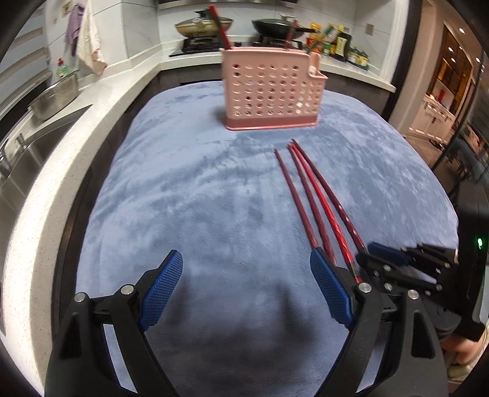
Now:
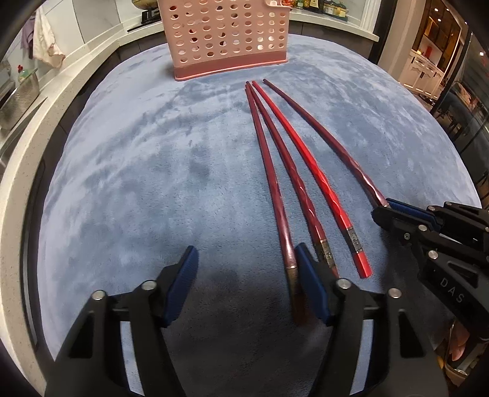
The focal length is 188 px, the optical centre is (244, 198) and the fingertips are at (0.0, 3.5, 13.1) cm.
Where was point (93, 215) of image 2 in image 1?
[166, 234]
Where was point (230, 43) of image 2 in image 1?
[276, 105]
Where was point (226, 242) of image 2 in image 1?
[275, 265]
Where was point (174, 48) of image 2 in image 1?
[230, 101]
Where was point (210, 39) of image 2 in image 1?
[261, 100]
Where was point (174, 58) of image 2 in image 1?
[229, 109]
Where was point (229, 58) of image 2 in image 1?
[273, 118]
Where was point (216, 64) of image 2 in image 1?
[262, 122]
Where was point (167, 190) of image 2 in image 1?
[232, 225]
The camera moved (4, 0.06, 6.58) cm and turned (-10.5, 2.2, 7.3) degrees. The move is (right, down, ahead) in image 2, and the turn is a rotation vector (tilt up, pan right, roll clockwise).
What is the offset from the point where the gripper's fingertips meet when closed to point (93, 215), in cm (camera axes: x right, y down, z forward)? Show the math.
In image 1: (166, 234)
Lens distortion: too large to triangulate
Depth: about 12.2 cm
Right of the camera: about -13.0 cm
Down from the camera: about 1.5 cm
Offset = (right, down, depth) - fingertips = (-13.0, 1.5, 12.2) - (0.0, 3.5, 13.1) = (-13.0, -2.0, -0.9) cm
Between the fingers? no
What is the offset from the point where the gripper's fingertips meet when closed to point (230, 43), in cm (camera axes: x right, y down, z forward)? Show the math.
In image 1: (276, 105)
Lens distortion: too large to triangulate
Depth: about 19.3 cm
Right of the camera: about -2.0 cm
Down from the camera: about -21.3 cm
Offset = (right, down, depth) - fingertips = (-2.0, -21.3, 19.3) - (0.0, 3.5, 13.1) = (-2.0, -24.8, 6.2) cm
Between the fingers? no
